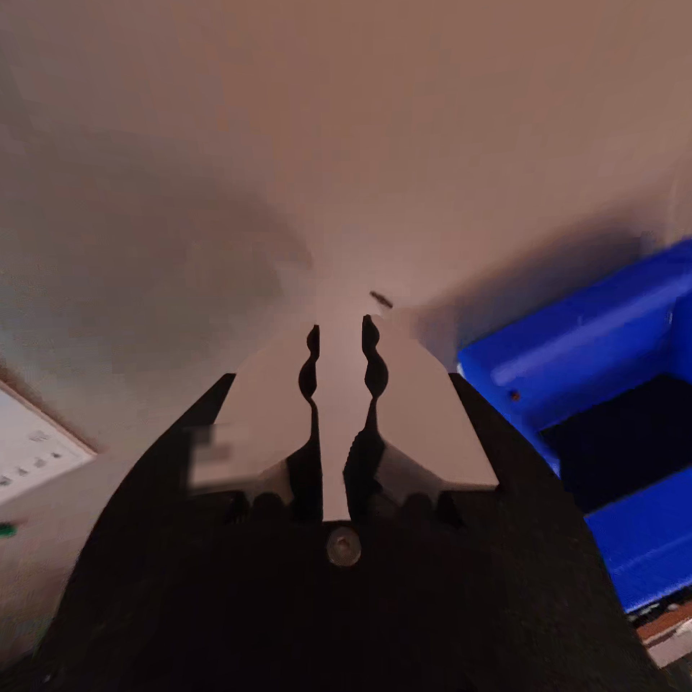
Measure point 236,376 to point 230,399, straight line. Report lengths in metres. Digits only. 0.011
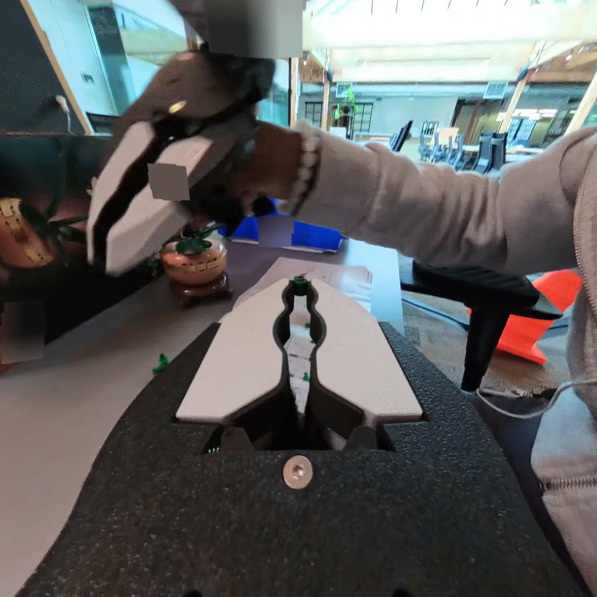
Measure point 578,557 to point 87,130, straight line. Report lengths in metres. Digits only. 0.701
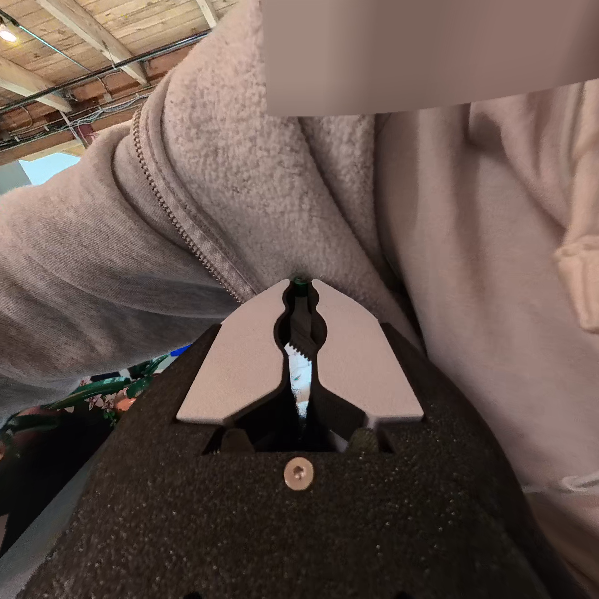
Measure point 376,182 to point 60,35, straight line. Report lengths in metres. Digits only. 4.746
